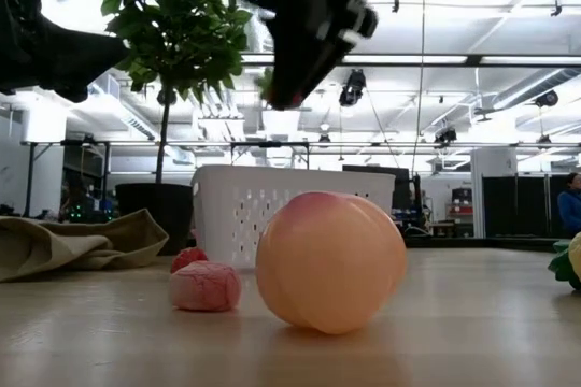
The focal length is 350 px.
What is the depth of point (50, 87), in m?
0.419
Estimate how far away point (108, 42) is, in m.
0.396
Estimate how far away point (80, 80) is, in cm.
42.4
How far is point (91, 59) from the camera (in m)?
0.391
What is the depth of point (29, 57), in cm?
32.8
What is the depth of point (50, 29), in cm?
37.0
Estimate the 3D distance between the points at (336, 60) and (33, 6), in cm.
36.2
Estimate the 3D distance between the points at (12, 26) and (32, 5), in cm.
12.7
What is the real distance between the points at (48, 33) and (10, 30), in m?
0.059
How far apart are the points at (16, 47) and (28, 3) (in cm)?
13.0
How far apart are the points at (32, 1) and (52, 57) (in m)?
0.106
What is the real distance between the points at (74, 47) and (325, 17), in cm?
30.2
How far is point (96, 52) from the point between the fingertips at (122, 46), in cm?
3.5
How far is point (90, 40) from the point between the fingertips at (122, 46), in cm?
3.6
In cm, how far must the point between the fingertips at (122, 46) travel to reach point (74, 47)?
5.2
